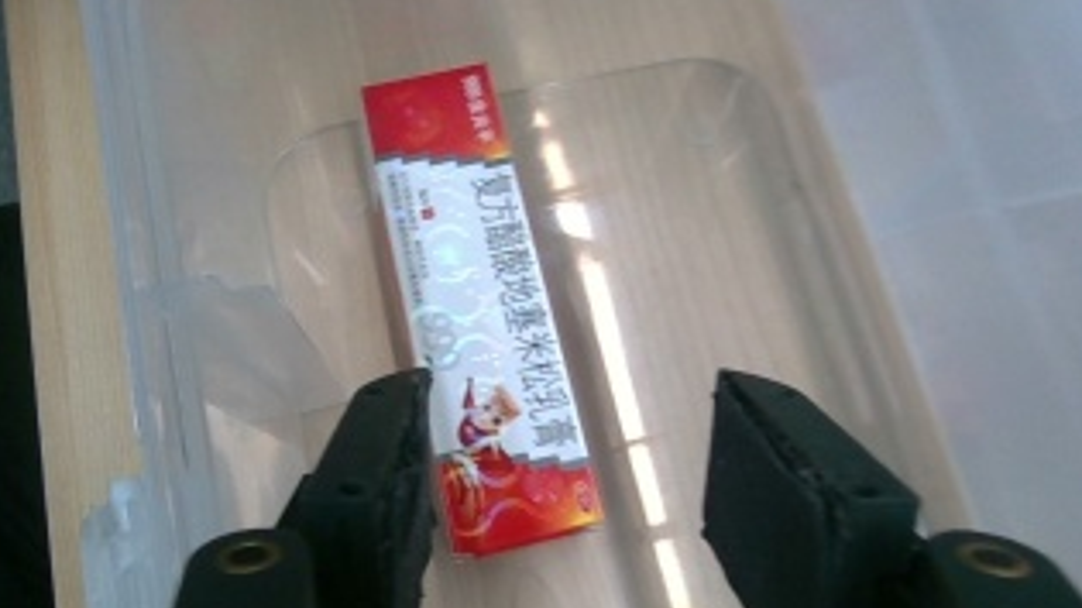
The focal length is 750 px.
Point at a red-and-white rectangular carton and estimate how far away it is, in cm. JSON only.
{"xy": [510, 451], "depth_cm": 19.2}
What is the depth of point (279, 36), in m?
0.249
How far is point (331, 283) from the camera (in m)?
0.231
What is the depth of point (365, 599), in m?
0.075
